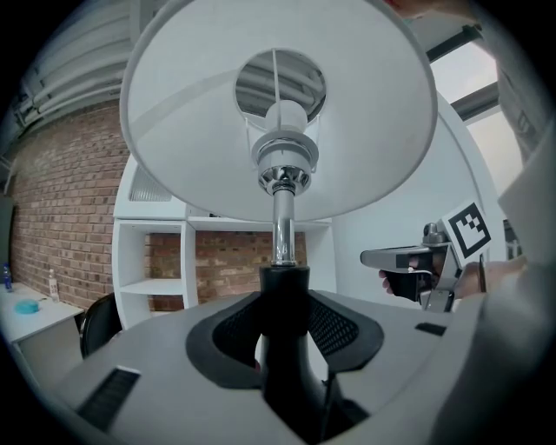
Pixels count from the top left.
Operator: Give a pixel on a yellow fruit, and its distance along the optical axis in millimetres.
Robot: This image doesn't seem to have a yellow fruit in it.
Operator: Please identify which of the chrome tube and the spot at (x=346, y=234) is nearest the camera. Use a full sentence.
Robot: Between the spot at (x=346, y=234) and the chrome tube, the nearer to the camera turns out to be the chrome tube.
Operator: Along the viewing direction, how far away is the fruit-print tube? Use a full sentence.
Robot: I'd need a view that shows the fruit-print tube, and this one doesn't.
